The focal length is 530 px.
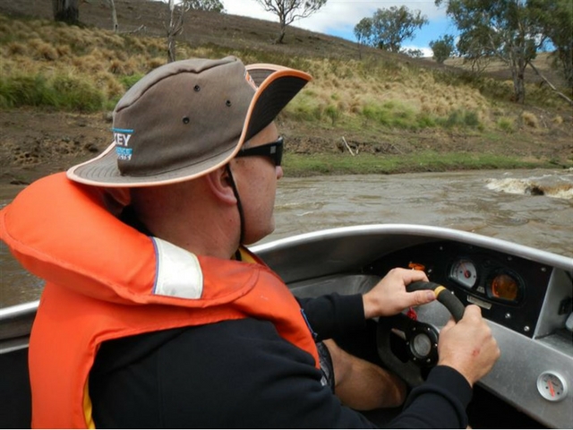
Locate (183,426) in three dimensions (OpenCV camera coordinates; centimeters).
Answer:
(-21, 44, 109)

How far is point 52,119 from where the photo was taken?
1324cm

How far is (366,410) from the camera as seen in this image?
2273mm

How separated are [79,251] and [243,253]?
77 centimetres

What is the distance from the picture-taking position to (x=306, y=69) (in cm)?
2661

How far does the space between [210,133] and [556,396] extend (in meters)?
1.37

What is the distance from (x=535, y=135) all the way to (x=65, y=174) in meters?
28.2

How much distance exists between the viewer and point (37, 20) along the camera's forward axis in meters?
22.5

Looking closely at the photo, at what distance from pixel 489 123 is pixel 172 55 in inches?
620

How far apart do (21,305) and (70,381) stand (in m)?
0.76

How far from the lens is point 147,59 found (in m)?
20.5

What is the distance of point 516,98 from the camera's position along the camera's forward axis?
36125mm

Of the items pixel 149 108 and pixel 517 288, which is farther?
pixel 517 288

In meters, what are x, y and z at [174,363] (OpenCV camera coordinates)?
(-0.23, 0.30, 1.09)

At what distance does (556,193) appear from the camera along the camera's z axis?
42.4 ft

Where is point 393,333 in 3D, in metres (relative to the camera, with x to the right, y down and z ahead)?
(0.48, 0.54, 2.40)

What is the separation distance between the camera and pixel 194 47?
26.6 metres

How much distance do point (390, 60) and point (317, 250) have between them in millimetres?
40245

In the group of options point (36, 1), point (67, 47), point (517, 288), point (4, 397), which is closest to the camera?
point (4, 397)

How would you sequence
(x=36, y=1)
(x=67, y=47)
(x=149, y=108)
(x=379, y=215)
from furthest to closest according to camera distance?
(x=36, y=1) → (x=67, y=47) → (x=379, y=215) → (x=149, y=108)

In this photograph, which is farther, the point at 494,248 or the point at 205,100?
the point at 494,248

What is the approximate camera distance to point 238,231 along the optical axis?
4.74 feet
